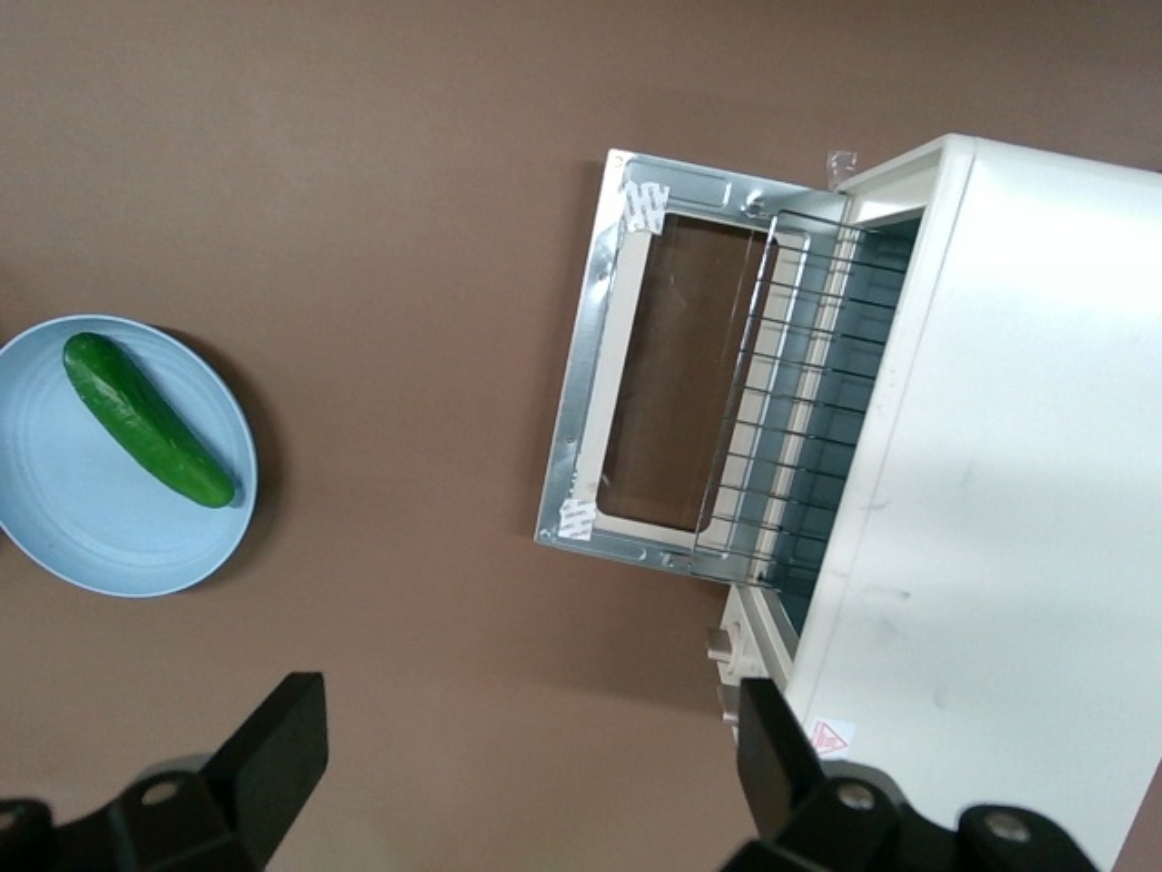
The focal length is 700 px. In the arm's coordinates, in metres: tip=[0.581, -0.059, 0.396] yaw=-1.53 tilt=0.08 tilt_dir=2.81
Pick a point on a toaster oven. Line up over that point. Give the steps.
Toaster oven: pixel (981, 493)
Spot straight below the gripper: (591, 409)
Gap right in the image ≈ 0.193 m
Gap up in the image ≈ -0.016 m
Image right, in the arm's axes = (cos(yaw), sin(yaw)) = (cos(-1.53), sin(-1.53)) = (0.041, -0.999)
Image up, in the arm's axes = (-sin(yaw), cos(yaw)) = (0.999, 0.041)
Move = gap right × image right + gap up × image up = 0.193 × (0.041, -0.999) + (-0.016) × (0.999, 0.041) = (-0.008, -0.193) m
Target = tip + move = (0.581, -0.059) + (-0.008, -0.193) = (0.573, -0.252) m
Length of the move = √((-0.008)² + (-0.193)²) = 0.193 m
Lined up to begin with (within 0.02 m)? 0.193 ≥ 0.02, so no
